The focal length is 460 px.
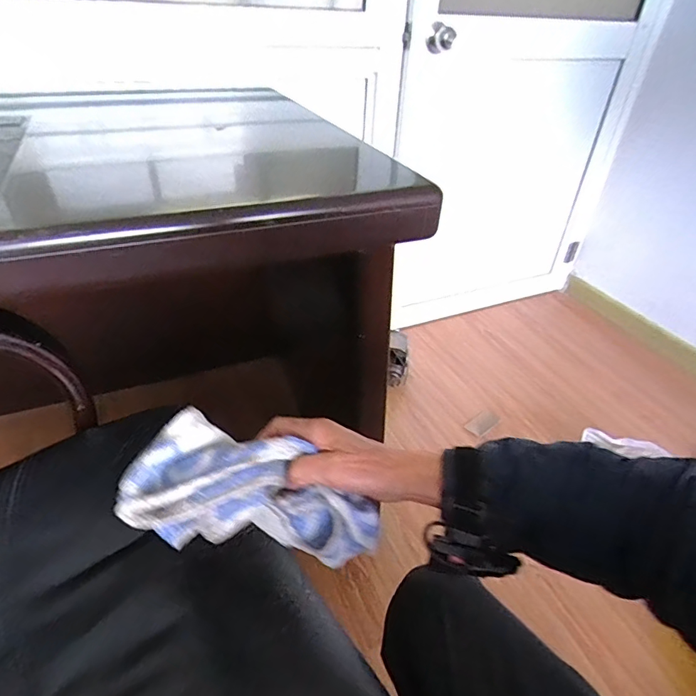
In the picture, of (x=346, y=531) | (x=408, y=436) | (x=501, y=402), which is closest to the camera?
(x=346, y=531)

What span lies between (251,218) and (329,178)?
2.537ft

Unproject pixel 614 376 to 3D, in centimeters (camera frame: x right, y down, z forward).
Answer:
(90.8, 9.8, 157.8)

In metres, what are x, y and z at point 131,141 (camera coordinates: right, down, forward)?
(-0.520, -0.497, 1.126)

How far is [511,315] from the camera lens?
188.1 centimetres

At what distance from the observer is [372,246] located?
0.578 meters

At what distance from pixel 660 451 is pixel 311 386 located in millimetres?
917

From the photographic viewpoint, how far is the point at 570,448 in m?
0.401

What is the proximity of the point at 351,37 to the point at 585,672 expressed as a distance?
139.2 cm

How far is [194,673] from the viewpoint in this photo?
409 millimetres

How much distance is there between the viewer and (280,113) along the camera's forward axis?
1041 millimetres

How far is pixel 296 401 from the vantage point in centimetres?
143.8

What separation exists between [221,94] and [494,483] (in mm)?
1023

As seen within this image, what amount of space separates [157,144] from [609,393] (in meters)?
1.512

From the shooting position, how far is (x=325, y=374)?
1.429 m

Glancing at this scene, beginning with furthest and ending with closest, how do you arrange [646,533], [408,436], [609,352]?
[609,352] → [408,436] → [646,533]

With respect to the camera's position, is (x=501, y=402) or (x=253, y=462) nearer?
(x=253, y=462)

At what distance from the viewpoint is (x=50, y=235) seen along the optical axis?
427mm

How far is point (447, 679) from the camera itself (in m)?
0.481

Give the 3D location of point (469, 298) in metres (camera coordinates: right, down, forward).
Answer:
(0.472, -0.193, 1.808)

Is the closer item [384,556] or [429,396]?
[384,556]

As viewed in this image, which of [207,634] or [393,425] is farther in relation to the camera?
[393,425]

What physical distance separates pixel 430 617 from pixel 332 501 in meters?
0.231
